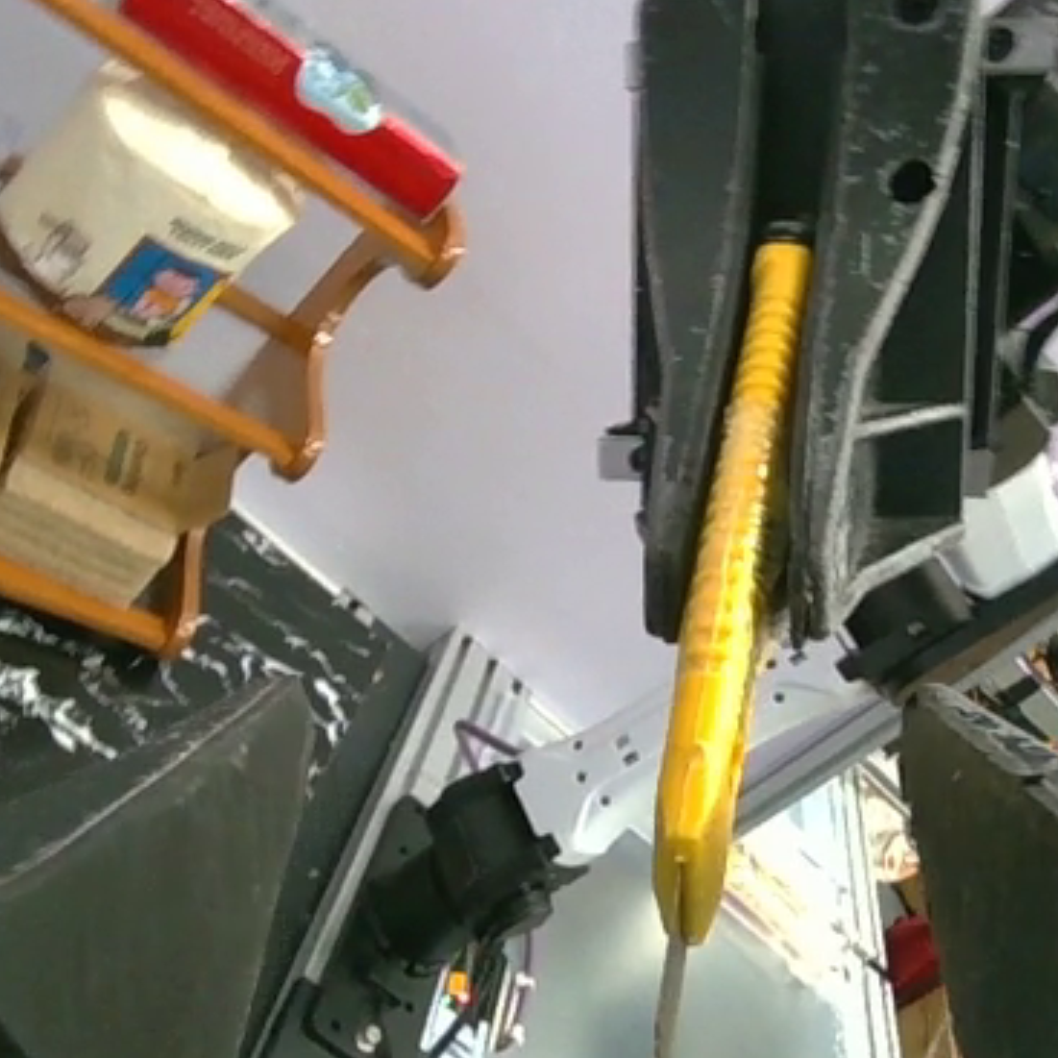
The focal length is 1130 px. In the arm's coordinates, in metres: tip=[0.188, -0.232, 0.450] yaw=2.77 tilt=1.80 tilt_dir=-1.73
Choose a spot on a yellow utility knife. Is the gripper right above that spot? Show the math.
Yellow utility knife: pixel (725, 644)
Going straight down, the gripper lands at: (595, 701)
Error right in the image ≈ 0.003 m
Error up in the image ≈ -0.003 m
Image right, in the arm's axes = (cos(yaw), sin(yaw)) = (cos(2.77), sin(2.77)) = (-0.932, 0.363)
Image up, in the arm's axes = (-sin(yaw), cos(yaw)) = (-0.363, -0.932)
Move = error right · image right + error up · image up = 0.003 · (-0.932, 0.363) + (-0.003) · (-0.363, -0.932) = (-0.002, 0.004) m
Target = tip + move = (0.188, -0.232) + (-0.002, 0.004) = (0.186, -0.228) m
Distance to move = √((-0.002)² + 0.004²) = 0.004 m
Lined up (within 0.02 m)? 0.004 < 0.02, so yes
